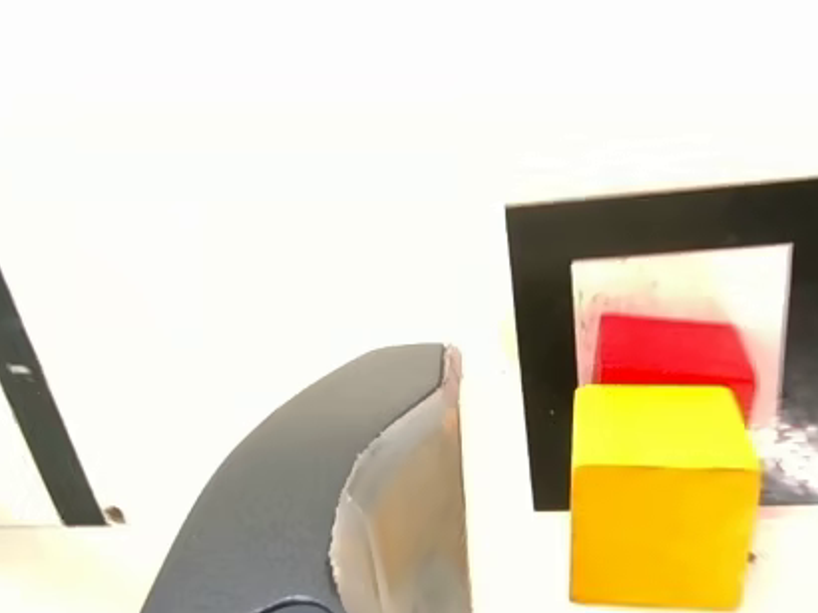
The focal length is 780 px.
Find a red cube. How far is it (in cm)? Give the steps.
Position in the image: (637, 349)
Edges: (598, 337), (754, 376)
Apparent size = √((754 - 598)² + (376 - 337)²) = 161 px
True size ≈ 4.3 cm
Distance = focal length × true size / apparent size = 780 × 4.3 / 161 = 20.8 cm
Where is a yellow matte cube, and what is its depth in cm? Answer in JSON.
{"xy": [663, 454], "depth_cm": 17.1}
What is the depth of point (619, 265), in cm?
22.9
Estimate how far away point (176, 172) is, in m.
0.23
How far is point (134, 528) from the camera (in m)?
0.31
